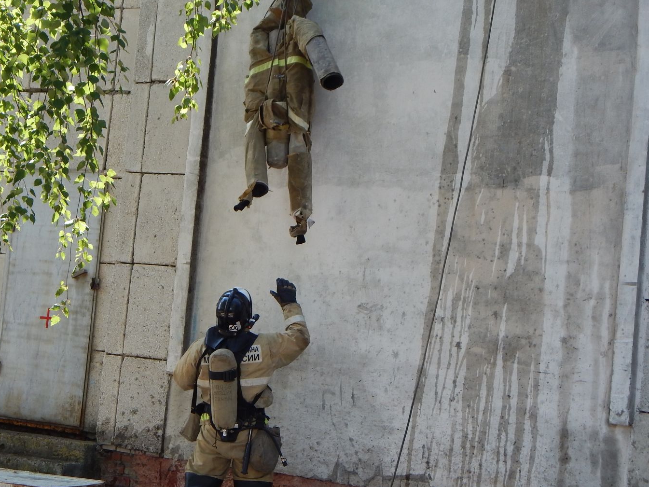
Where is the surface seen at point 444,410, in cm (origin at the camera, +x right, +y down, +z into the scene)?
(79, 110, 562)

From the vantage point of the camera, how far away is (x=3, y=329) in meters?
7.30

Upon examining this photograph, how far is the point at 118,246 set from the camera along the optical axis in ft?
21.6

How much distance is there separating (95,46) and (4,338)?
3.46 meters

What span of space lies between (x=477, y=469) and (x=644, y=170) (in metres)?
2.18

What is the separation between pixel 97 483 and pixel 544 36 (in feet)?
14.5

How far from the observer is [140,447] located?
632 cm

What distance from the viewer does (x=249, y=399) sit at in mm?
5493

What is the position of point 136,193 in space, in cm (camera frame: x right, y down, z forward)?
(-147, -39, 659)

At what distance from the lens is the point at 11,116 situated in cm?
577

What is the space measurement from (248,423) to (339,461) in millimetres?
785

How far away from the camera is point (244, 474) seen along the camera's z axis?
17.7ft

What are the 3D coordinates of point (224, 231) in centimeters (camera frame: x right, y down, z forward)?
(-75, -9, 628)

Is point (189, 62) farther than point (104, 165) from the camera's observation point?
No

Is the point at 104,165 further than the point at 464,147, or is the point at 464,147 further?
the point at 104,165

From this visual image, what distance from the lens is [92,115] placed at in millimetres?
4865

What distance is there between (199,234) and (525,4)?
112 inches

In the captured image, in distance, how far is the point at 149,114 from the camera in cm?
662

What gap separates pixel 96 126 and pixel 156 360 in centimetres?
213

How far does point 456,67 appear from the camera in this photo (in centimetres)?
581

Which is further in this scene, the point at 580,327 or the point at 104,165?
the point at 104,165
